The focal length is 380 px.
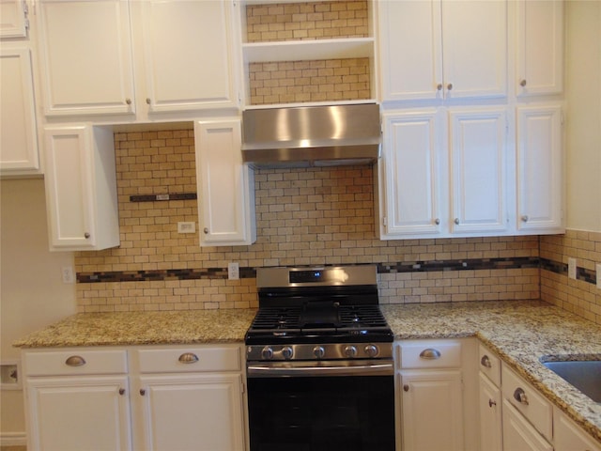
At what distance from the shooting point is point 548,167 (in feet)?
7.01

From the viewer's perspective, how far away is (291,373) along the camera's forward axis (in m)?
1.91

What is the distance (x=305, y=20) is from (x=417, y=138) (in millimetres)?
1075

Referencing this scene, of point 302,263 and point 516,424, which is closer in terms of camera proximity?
point 516,424

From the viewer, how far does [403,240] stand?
2.50 m

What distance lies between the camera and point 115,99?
2189 mm

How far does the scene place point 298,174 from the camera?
8.23 ft

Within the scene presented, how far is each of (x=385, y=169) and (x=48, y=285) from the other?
2.35 metres

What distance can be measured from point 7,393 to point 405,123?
320 centimetres

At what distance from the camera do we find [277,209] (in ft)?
8.27

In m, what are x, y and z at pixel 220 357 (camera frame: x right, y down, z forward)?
(-0.42, 0.70, 2.02)

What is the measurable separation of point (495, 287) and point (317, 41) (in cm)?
189

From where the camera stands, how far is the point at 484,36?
2.11 meters

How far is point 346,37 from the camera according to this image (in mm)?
2439

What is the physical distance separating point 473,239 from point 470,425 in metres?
1.10

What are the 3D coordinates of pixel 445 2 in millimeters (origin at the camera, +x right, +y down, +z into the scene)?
(804, -1237, 2117)

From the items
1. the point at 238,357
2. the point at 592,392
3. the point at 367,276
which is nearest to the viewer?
the point at 592,392

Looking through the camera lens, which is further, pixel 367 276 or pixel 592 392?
pixel 367 276

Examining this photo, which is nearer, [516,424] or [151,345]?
[516,424]

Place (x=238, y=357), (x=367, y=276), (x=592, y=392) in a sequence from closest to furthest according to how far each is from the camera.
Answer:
(x=592, y=392) → (x=238, y=357) → (x=367, y=276)

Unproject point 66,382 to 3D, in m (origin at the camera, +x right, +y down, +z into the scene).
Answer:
(-1.26, 0.84, 2.05)

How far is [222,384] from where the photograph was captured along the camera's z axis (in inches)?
79.7

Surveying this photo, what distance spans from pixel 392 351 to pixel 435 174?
1003 mm
